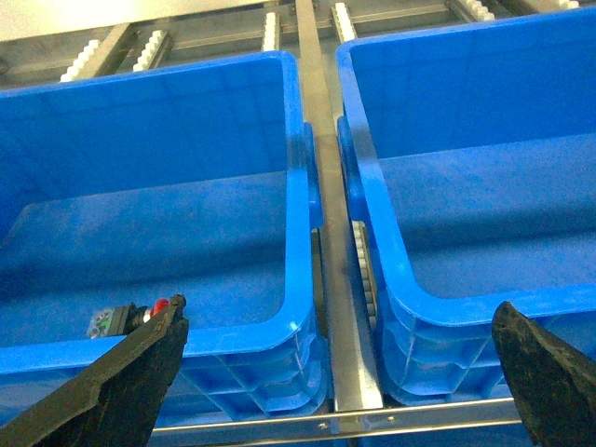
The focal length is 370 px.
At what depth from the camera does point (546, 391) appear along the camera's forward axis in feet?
0.27

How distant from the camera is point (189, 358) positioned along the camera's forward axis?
0.20 meters

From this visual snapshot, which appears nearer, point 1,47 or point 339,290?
point 339,290

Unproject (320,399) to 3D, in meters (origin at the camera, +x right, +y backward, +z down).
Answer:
(0.012, -0.298, 0.133)

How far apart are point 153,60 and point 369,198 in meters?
0.82

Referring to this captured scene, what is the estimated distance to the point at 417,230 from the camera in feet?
1.38

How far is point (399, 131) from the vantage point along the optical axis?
18.29 inches

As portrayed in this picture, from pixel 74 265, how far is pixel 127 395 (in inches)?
17.84

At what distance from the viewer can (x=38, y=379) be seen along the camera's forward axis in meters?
0.20

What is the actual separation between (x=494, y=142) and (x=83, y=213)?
55.6 cm

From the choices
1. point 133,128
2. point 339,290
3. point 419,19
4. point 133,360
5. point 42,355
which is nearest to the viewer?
point 133,360

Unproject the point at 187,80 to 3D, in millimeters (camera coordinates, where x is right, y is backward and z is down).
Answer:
(-125, -395, -163)

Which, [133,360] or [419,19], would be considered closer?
[133,360]

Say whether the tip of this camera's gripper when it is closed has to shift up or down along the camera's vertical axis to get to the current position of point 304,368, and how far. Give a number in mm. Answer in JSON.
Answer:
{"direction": "down", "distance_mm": 68}

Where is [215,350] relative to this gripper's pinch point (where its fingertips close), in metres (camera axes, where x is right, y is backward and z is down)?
(-0.053, -0.081, 0.035)

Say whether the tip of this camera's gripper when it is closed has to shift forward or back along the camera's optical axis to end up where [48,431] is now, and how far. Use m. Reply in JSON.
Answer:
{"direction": "back", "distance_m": 0.042}

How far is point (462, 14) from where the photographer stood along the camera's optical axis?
0.85 metres

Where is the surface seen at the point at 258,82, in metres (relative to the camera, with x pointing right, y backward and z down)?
(-0.051, -0.400, -0.163)

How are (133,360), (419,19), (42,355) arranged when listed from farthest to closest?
(419,19), (42,355), (133,360)

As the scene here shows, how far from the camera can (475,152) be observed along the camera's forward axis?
1.596ft

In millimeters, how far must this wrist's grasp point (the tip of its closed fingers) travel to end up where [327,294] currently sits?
264

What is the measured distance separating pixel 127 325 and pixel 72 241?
19.0cm

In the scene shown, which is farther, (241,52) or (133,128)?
(241,52)

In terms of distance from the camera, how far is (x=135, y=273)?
434 millimetres

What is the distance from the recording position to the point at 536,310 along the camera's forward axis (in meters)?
0.17

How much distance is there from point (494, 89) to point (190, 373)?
17.11 inches

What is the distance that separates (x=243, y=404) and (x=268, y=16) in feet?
2.98
